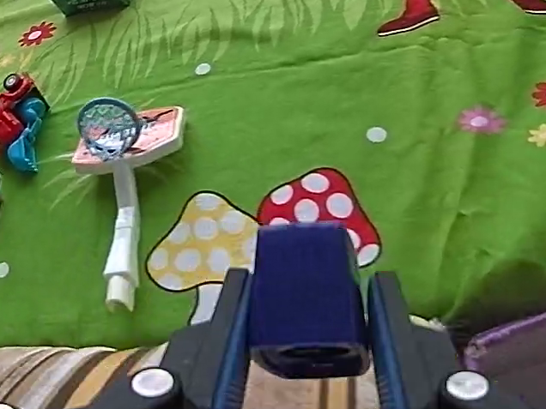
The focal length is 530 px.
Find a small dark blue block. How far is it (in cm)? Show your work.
Pixel: (307, 330)
Endpoints: (249, 303), (360, 298)
Apparent size = sqrt((360 - 249)^2 + (303 - 298)^2) = 111 px
Physical size ≈ 2.3 cm
Distance from the camera = focal length * physical size / apparent size = 530 * 2.3 / 111 = 11.0 cm
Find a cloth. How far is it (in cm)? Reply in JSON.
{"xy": [542, 110], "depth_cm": 26.1}
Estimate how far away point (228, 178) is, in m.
0.28
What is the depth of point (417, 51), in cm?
30.5
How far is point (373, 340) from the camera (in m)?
0.10
